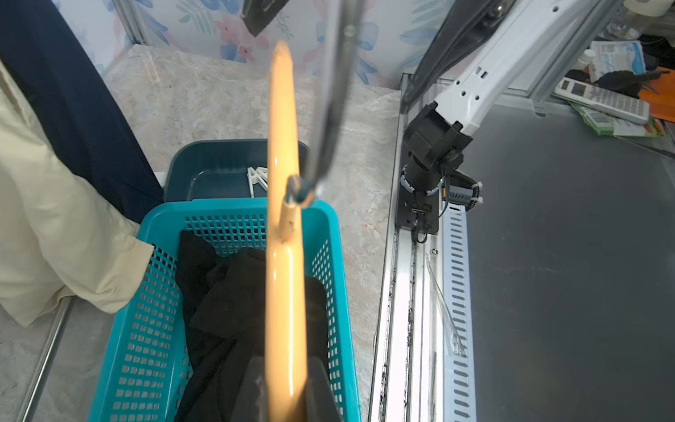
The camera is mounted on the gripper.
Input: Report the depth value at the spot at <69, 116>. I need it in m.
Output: around 0.240 metres
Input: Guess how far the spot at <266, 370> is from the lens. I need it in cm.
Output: around 8.4 centimetres
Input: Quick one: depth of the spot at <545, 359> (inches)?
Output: around 18.3 inches
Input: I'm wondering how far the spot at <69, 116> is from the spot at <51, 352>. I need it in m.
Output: around 0.326 metres
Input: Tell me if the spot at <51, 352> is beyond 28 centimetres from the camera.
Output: yes
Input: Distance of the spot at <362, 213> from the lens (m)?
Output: around 0.544 metres
